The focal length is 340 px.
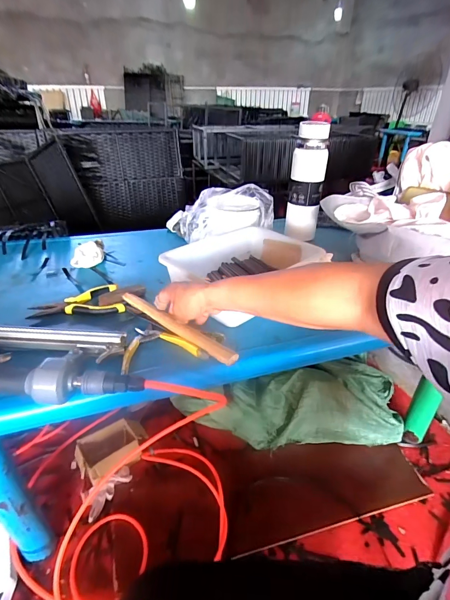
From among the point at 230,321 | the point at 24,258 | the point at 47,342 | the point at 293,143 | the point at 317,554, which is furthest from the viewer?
the point at 293,143

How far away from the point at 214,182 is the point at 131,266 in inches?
66.14

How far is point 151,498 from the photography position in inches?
31.51

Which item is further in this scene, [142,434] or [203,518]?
[142,434]

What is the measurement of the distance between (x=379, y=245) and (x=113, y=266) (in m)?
0.569

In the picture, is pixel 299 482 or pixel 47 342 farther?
pixel 299 482

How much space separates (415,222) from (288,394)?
533 mm

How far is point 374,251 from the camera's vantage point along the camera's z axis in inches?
27.28

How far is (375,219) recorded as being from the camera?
2.350ft

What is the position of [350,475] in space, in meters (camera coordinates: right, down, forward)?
(0.311, 0.436, 0.842)

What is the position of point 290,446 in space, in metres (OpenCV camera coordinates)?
(0.171, 0.385, 0.887)

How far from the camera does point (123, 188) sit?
6.449 ft

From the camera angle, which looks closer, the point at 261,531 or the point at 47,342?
the point at 47,342

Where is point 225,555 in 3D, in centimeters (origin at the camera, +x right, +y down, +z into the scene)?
(0.2, 52.6, 69.8)

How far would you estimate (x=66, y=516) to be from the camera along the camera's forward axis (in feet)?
2.582

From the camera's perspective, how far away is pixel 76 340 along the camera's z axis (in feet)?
1.603

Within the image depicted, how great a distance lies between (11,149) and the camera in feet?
5.969

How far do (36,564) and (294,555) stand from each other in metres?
0.527

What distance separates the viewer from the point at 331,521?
30.12 inches

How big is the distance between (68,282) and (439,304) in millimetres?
651

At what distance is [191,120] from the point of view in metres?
2.260

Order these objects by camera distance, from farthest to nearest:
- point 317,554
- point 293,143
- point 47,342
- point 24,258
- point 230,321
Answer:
point 293,143 > point 24,258 > point 317,554 > point 230,321 > point 47,342

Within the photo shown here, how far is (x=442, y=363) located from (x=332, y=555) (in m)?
0.675
